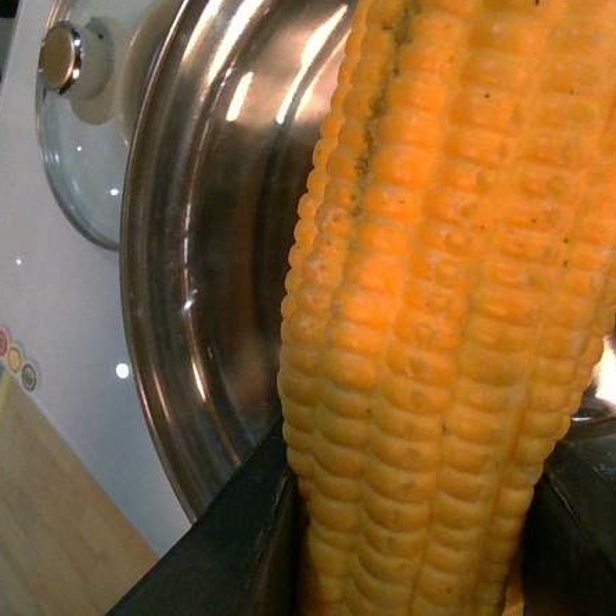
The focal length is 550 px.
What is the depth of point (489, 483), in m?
0.07
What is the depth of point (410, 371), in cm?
6.8
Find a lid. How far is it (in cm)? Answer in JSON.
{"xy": [116, 3], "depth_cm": 39.3}
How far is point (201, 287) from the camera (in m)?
0.20
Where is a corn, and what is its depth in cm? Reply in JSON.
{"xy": [514, 93], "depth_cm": 6.3}
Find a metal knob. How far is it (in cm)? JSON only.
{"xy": [74, 56], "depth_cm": 32.8}
